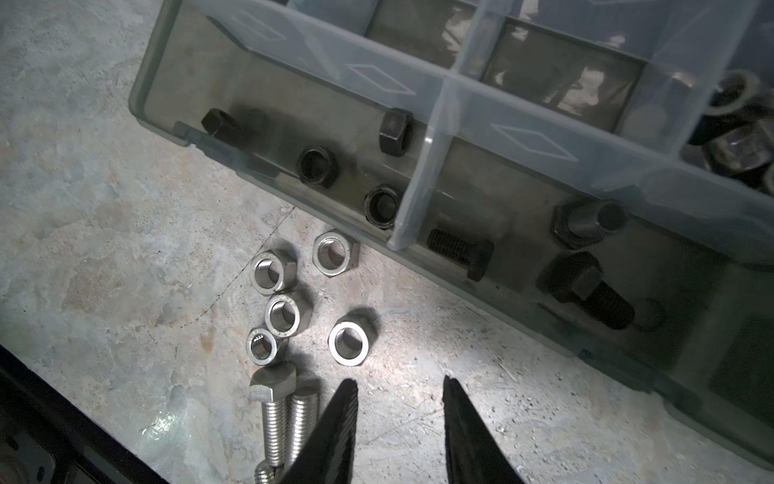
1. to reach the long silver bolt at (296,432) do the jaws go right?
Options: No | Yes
No
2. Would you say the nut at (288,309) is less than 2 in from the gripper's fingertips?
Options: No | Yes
No
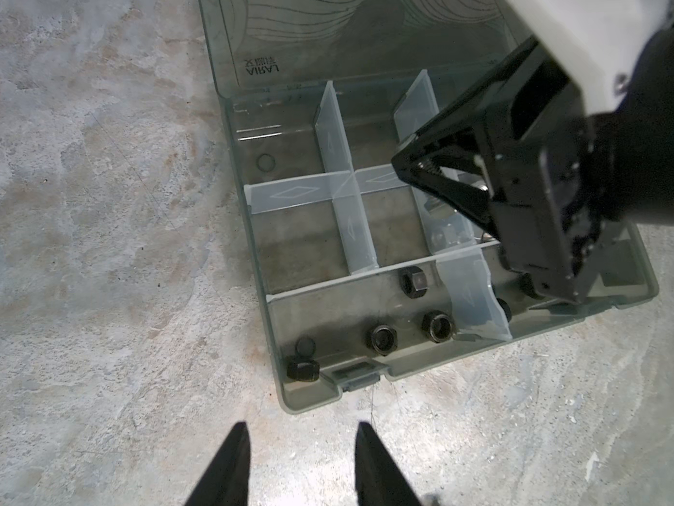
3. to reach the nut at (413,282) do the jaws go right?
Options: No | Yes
Yes
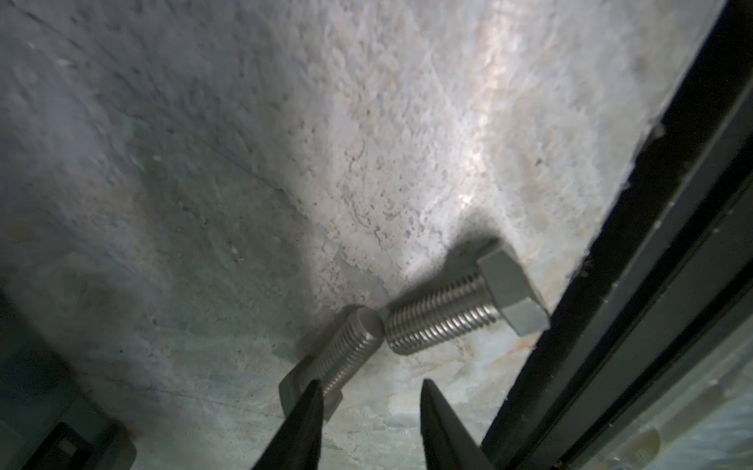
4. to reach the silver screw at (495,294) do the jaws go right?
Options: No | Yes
Yes
